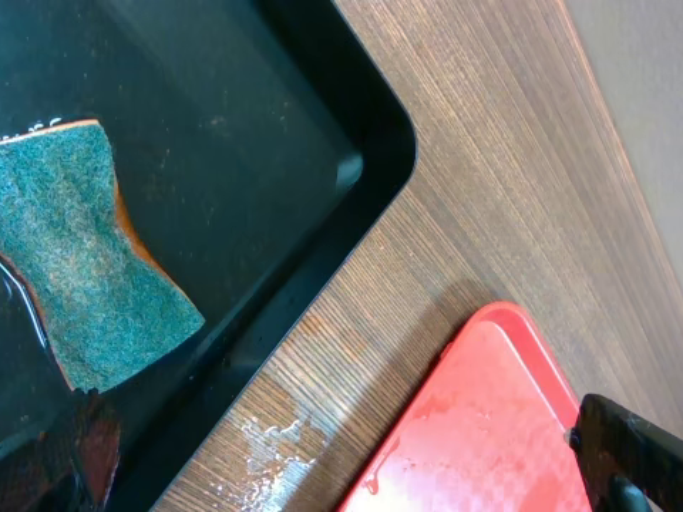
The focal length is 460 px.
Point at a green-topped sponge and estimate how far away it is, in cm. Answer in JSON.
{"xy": [26, 187], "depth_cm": 14.6}
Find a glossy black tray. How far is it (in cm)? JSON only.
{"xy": [235, 91], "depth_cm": 21.6}
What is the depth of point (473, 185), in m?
0.320
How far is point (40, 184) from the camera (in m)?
0.149
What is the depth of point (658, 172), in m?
0.446
